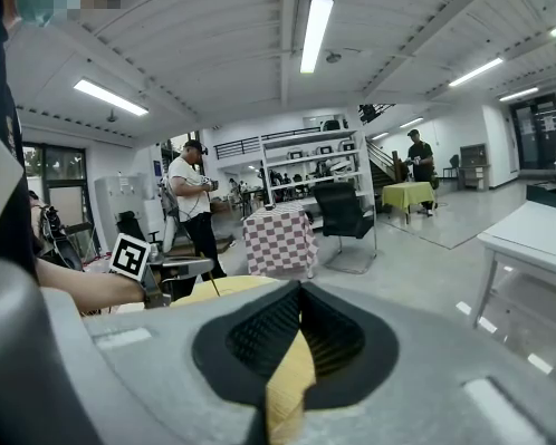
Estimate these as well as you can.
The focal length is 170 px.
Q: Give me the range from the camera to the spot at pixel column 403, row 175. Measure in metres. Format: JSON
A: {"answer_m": 4.90}
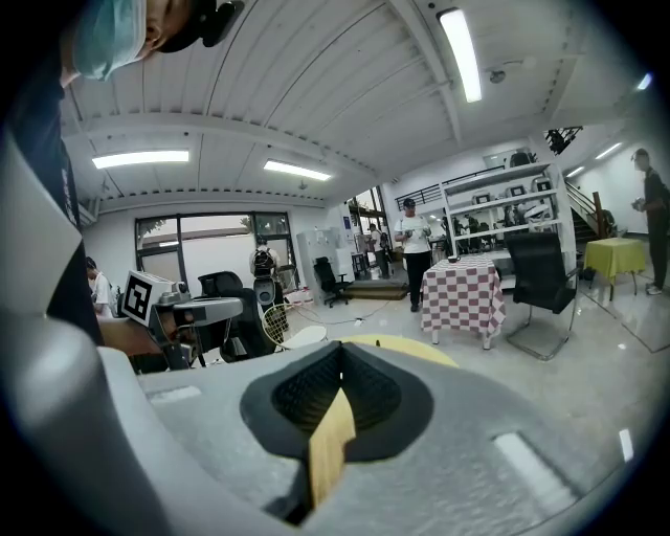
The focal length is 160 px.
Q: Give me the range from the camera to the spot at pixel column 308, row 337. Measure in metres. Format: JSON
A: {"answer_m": 1.27}
